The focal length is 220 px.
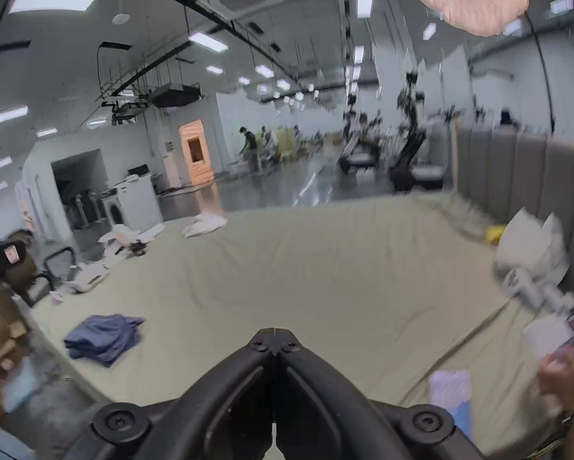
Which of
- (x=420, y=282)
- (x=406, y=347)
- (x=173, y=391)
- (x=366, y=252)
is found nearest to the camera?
(x=173, y=391)

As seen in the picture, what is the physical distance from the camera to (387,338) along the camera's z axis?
0.422 m

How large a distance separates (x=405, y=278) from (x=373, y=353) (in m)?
0.323

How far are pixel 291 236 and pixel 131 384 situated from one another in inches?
33.16

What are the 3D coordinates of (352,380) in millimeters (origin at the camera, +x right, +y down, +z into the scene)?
(124, 273, 337)

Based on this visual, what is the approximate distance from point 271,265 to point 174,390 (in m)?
0.519

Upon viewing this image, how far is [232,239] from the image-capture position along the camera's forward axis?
3.393ft

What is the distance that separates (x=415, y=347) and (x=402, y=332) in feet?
0.167

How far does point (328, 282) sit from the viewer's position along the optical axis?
659mm

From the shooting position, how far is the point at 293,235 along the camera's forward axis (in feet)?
3.385

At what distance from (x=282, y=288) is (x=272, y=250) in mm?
271

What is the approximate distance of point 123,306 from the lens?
1.748 feet

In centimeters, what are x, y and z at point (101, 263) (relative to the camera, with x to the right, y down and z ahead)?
(-88.8, 15.8, 81.2)

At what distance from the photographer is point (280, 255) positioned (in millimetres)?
846

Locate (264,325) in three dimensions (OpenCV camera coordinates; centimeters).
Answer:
(-5.1, 22.6, 49.1)

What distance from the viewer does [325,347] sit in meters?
0.420

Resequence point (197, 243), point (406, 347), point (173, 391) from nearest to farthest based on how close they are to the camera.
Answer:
1. point (173, 391)
2. point (406, 347)
3. point (197, 243)

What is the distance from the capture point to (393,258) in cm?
76.1

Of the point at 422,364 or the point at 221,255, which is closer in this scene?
the point at 422,364

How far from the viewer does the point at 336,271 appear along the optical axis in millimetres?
711

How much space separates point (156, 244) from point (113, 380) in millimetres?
834

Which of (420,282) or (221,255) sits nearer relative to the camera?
(420,282)

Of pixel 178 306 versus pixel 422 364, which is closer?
pixel 422 364
